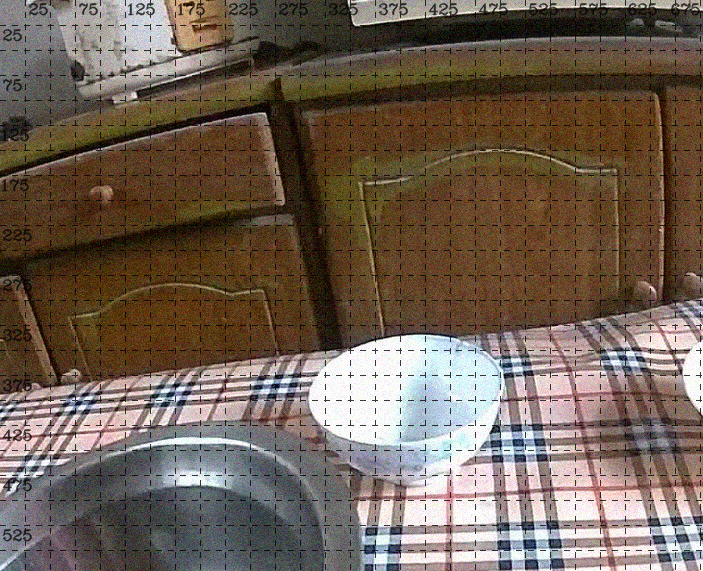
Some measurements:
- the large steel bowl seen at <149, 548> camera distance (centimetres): 19
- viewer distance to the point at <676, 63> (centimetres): 64
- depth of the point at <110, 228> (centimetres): 77
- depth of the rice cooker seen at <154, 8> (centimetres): 84
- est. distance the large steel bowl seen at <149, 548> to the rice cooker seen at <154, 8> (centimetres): 81
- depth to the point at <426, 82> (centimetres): 69
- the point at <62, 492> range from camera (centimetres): 19
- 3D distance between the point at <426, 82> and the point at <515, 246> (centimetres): 20
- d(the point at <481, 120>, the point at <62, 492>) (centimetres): 60
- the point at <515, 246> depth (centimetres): 74
